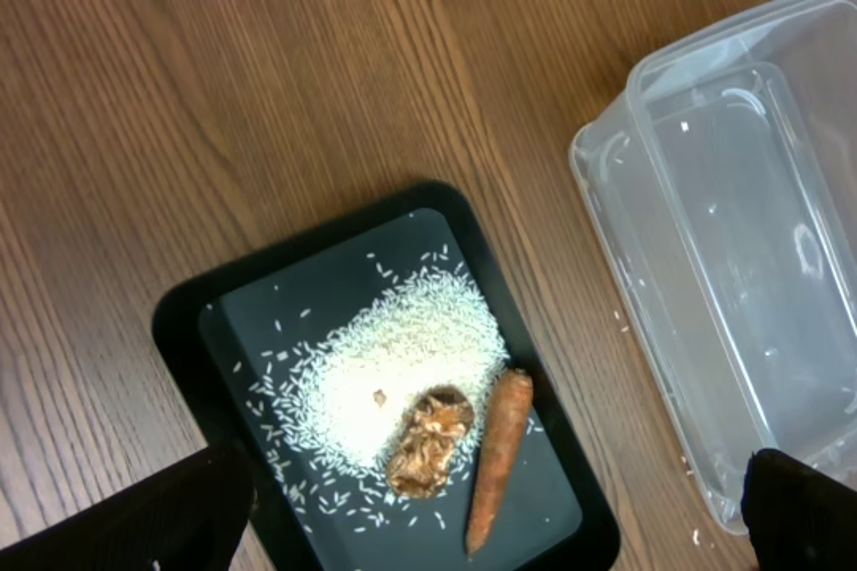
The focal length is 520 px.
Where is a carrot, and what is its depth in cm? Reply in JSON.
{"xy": [510, 402], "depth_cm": 32.5}
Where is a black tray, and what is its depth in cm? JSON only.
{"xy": [229, 314], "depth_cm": 31.2}
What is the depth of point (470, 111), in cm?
35.0
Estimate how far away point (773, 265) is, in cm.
39.9
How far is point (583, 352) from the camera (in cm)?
36.5
